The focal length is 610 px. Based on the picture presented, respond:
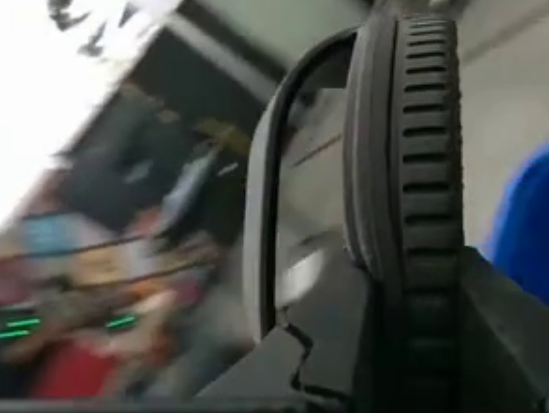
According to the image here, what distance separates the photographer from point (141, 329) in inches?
112.86

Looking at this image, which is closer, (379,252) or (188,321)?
(379,252)

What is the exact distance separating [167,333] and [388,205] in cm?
310.4

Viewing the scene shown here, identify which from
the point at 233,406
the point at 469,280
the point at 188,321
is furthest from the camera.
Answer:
the point at 188,321

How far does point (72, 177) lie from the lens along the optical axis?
313.2 cm

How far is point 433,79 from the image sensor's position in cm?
10.3

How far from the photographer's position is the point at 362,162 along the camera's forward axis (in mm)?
100

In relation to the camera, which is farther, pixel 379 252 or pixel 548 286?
pixel 548 286

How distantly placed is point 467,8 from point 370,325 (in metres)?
4.525

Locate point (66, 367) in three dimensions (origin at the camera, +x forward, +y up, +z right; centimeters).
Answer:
(261.3, -64.3, -82.9)

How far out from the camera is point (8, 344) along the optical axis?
3.285 meters

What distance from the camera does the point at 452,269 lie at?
0.089m

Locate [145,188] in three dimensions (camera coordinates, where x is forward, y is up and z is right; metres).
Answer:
(3.239, 0.098, -0.654)

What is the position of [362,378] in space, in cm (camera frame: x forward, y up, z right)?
(7.4, -2.1, 1.1)

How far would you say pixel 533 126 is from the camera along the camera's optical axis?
8.339ft

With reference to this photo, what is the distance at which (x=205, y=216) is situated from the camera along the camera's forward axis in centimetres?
324.5

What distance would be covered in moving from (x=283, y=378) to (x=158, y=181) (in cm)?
325.6

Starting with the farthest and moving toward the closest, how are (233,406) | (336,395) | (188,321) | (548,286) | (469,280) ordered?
(188,321) → (548,286) → (469,280) → (336,395) → (233,406)

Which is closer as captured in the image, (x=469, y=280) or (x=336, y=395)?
(x=336, y=395)

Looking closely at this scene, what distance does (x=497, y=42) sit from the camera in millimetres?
3351

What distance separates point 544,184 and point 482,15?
373.7 centimetres

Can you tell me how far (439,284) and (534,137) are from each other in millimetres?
2648

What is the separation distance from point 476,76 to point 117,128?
1.984 m
